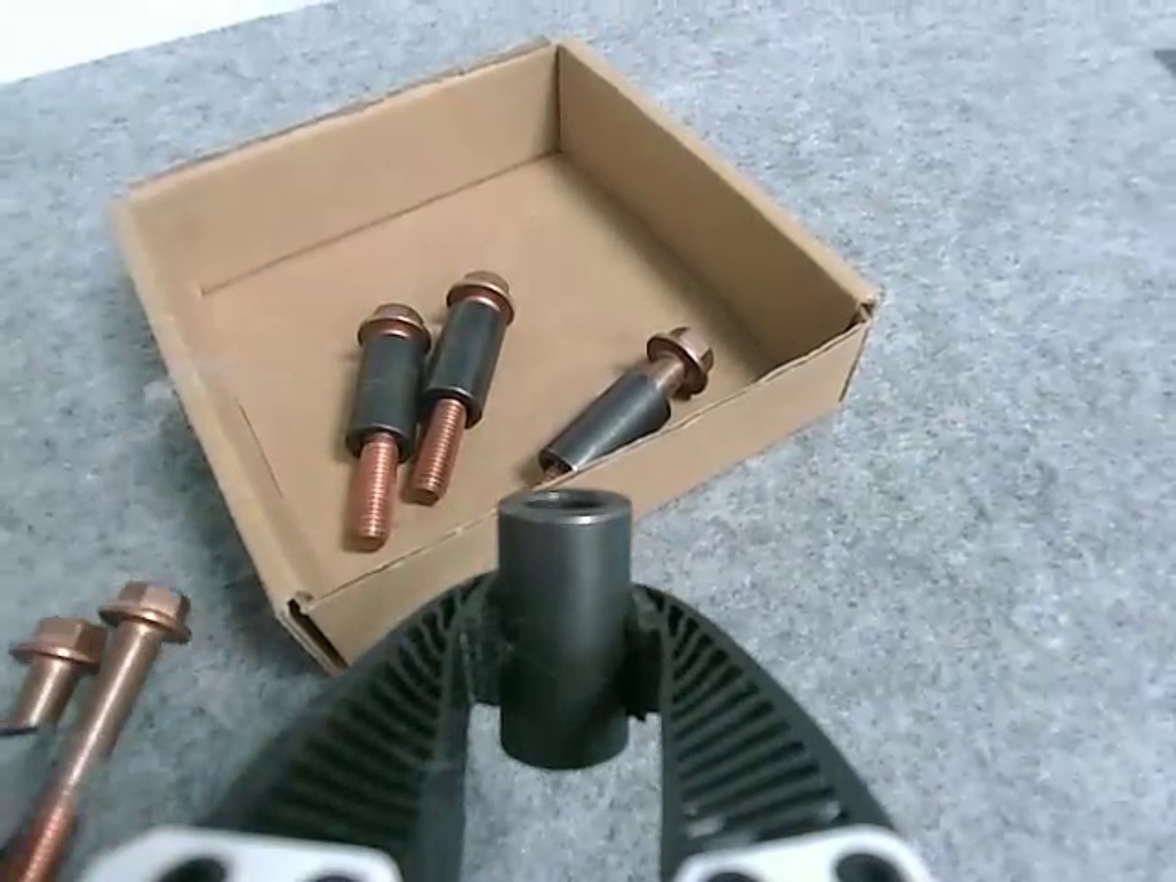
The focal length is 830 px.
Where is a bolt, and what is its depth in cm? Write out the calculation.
Location: (63, 651)
Edges: (46, 724), (62, 618)
Size in the image = √((62 - 46)² + (724 - 618)²) = 107 px
Physical size ≈ 2.2 cm
Depth = focal length × physical size / size in the image = 830 × 2.2 / 107 = 17.1 cm
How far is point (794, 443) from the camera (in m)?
0.224
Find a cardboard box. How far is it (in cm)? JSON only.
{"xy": [524, 166], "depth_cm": 29.9}
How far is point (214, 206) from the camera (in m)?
0.250
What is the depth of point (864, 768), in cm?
17.4
